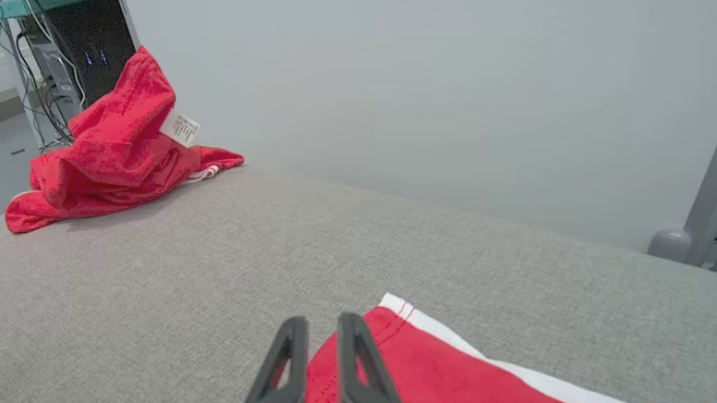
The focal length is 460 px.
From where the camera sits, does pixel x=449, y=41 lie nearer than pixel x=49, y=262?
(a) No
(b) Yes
(a) No
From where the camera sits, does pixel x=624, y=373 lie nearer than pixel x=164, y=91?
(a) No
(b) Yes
(b) Yes
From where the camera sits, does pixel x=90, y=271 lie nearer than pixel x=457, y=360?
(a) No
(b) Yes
(a) No
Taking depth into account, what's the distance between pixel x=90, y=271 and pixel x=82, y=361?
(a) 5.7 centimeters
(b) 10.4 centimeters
(b) 10.4 centimeters
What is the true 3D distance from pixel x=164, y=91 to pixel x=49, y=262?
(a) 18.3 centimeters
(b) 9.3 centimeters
(a) 18.3 centimeters
